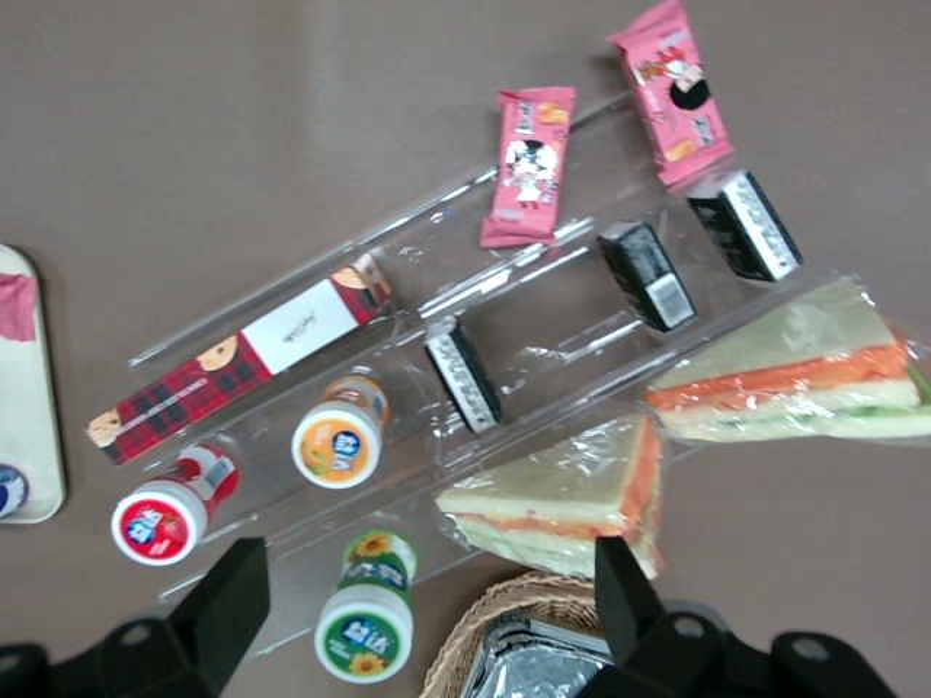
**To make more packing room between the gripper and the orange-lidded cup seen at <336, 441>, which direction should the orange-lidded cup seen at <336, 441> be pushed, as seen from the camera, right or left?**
left

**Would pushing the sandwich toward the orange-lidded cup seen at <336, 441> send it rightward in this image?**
no

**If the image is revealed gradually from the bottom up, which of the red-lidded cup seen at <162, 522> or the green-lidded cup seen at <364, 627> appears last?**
the red-lidded cup

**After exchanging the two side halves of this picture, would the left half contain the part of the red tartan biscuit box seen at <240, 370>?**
no

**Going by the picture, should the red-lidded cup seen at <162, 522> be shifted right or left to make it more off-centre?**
left

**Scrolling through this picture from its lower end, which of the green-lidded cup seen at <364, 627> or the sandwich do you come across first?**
the green-lidded cup

